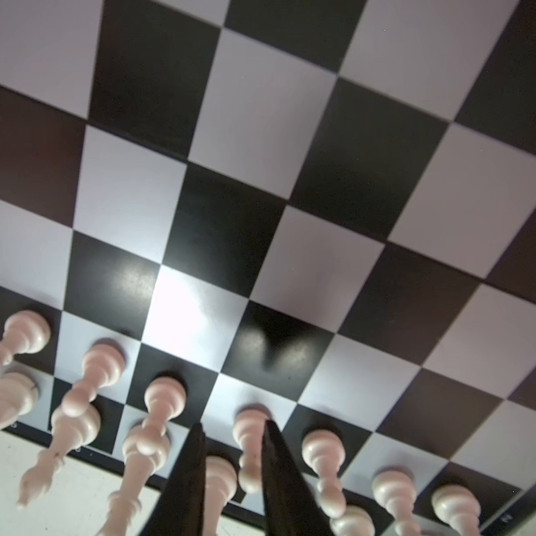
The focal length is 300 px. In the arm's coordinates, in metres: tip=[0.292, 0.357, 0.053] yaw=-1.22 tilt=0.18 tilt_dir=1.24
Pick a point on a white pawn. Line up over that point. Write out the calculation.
White pawn: at (27, 336)
Going straight down, the gripper lands at: (234, 386)
Error right in the picture ≈ -0.076 m
Error up in the picture ≈ 0.019 m
Picture right, in the arm's axes = (cos(yaw), sin(yaw)) = (cos(-1.22), sin(-1.22)) = (0.344, -0.939)
Picture up, in the arm's axes = (-sin(yaw), cos(yaw)) = (0.939, 0.344)
Move = error right × picture right + error up × picture up = -0.076 × (0.344, -0.939) + 0.019 × (0.939, 0.344) = (-0.008, 0.078) m
New position = tip + move = (0.292, 0.357) + (-0.008, 0.078) = (0.284, 0.435) m
Length of the move = √((-0.008)² + 0.078²) = 0.078 m
Already lined up (within 0.02 m)? 0.078 ≥ 0.02, so no
